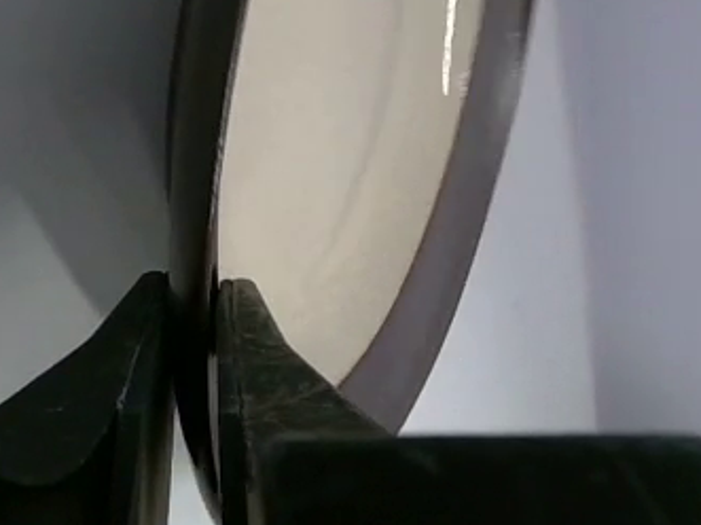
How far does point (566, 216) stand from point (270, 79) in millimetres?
319

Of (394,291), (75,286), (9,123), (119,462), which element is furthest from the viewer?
(394,291)

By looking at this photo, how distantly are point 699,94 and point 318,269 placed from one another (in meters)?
0.269

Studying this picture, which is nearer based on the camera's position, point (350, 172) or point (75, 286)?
point (75, 286)

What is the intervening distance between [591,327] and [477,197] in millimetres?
349

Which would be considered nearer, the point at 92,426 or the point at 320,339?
the point at 92,426

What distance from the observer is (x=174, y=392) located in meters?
0.120

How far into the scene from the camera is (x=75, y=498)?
50 millimetres

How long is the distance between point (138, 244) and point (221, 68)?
0.240 ft

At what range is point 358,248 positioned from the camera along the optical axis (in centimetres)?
23.4

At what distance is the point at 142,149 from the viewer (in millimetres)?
176

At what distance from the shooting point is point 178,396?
12.4 centimetres

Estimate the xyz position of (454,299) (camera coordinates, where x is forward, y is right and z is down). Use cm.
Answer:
(26.5, 3.1, 1.1)

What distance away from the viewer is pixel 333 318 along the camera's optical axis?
0.229 m

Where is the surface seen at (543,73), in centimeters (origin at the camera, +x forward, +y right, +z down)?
(40.5, 9.1, -9.1)

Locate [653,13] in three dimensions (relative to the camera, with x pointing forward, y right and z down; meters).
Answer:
(0.388, 0.135, -0.113)

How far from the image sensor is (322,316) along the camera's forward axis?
226 millimetres

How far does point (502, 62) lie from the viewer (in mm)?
255

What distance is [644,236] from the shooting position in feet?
1.650

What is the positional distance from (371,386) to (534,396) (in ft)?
0.856

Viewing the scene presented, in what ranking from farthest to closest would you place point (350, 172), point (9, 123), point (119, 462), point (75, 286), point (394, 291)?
1. point (394, 291)
2. point (350, 172)
3. point (75, 286)
4. point (9, 123)
5. point (119, 462)
